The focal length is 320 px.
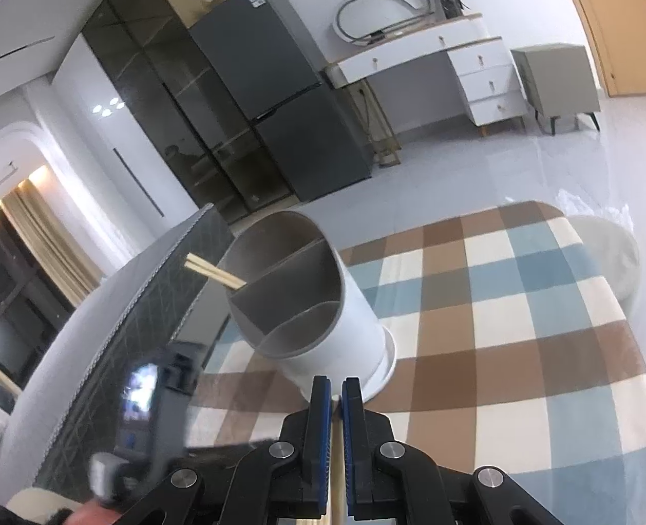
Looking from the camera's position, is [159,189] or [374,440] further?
[159,189]

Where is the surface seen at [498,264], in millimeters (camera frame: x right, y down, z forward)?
(211, -3, 342)

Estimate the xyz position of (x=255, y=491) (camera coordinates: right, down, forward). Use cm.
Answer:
(-1.6, 5.1, 5.6)

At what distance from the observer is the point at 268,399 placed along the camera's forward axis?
0.357 meters

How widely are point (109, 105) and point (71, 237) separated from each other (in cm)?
247.5

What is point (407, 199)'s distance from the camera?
1402mm

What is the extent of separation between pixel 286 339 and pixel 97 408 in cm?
70.1

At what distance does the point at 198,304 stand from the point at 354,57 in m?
1.431

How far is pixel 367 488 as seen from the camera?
2.40 inches

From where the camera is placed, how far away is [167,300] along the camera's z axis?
3.006ft

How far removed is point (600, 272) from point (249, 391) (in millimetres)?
456

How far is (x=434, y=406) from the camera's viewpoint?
0.249 meters

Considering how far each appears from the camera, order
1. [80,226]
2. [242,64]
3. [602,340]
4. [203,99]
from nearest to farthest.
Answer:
[602,340]
[242,64]
[203,99]
[80,226]

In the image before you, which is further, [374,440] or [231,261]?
[231,261]

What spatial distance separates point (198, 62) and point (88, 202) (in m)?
1.573

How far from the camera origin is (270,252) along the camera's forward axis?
0.307 m

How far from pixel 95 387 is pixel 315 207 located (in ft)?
4.989

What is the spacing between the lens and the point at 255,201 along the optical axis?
2.215 meters

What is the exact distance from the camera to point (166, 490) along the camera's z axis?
2.14 inches

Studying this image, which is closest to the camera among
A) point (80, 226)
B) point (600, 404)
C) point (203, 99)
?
point (600, 404)

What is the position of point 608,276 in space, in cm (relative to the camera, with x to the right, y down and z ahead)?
(50.2, 0.2, 39.2)

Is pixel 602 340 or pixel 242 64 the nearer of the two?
pixel 602 340

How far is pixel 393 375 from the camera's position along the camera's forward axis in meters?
0.299
